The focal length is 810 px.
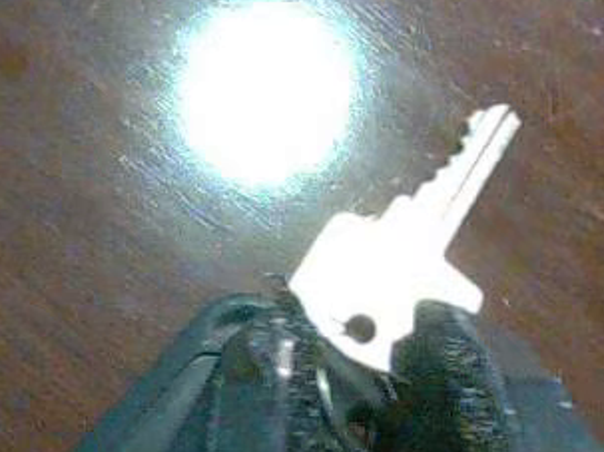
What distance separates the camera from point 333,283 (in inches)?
4.33

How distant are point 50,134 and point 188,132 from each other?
0.02m

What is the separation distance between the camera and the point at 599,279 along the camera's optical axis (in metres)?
0.12

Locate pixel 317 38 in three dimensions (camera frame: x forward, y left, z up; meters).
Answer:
(0.125, -0.002, 0.029)

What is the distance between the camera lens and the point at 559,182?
0.12m

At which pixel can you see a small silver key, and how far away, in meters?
(399, 247), 0.114 meters

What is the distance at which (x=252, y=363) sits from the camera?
0.267ft

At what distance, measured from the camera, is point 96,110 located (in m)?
0.12

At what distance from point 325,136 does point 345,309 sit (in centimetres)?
2.8

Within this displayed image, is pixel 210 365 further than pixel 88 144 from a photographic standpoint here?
No

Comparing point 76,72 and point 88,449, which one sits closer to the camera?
point 88,449

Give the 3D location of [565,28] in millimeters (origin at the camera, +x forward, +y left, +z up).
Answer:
(127, -42, 31)

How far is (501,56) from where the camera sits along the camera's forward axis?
12.6cm

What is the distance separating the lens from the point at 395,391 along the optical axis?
0.10 metres

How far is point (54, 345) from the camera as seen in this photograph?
10.3 centimetres
